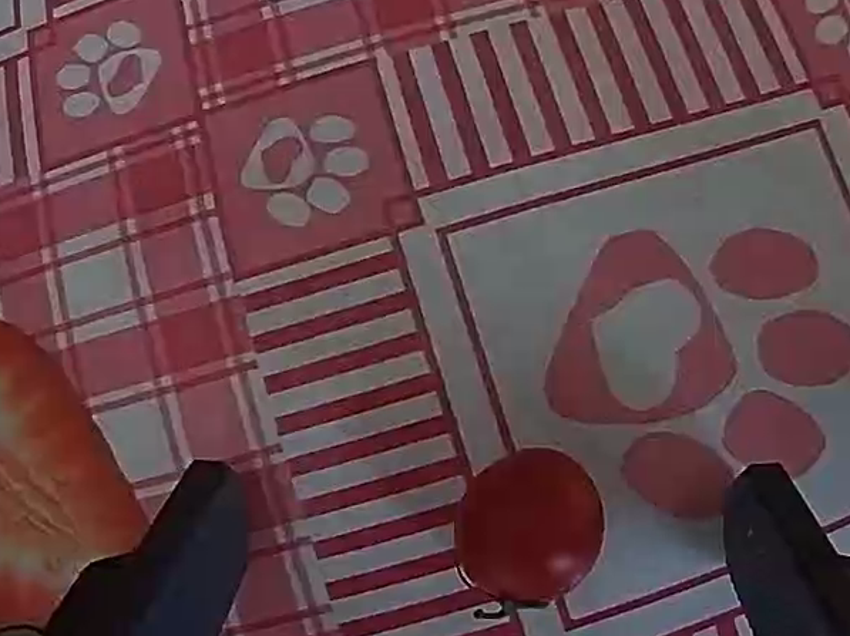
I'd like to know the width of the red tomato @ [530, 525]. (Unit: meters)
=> 0.021 meters
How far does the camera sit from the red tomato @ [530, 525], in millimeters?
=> 106 millimeters
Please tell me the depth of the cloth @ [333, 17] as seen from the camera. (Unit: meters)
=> 0.139 meters
